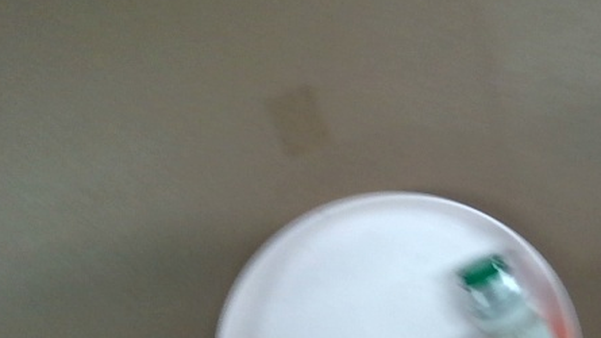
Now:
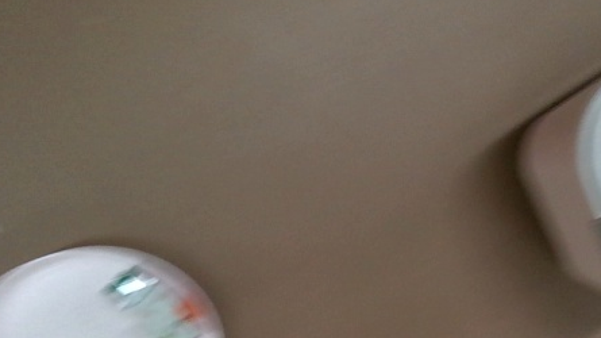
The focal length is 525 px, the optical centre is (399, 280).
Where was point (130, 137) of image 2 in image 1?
[569, 49]
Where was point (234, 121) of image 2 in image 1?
out of view
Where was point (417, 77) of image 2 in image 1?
out of view
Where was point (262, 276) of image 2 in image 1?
out of view
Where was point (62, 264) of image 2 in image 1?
[394, 213]
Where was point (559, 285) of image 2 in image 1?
out of view
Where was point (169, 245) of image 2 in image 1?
[549, 238]
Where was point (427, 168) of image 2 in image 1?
out of view
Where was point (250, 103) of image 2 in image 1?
out of view
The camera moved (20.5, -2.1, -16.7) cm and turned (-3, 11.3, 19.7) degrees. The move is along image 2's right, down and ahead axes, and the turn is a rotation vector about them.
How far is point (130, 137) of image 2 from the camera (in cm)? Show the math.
In image 1: (569, 49)
Lens distortion: small
Without the rotation = (569, 49) rotated by (3, -11.3, -19.7) degrees = (374, -4)
Disparity in x = 374 - 130 = 244 px
Pixels from centre = 374 - 399 = -25 px
Depth = (focal length · move right - pixels from centre · move ahead) / disparity = (525 · 20.5 - (-25) · (-16.7)) / 244 = (10762.5 - 417.5) / 244 = 10345 / 244 = 42.4 cm
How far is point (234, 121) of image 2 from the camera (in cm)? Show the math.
In image 1: out of view, so can't triangulate
Depth ≈ 44.0 cm
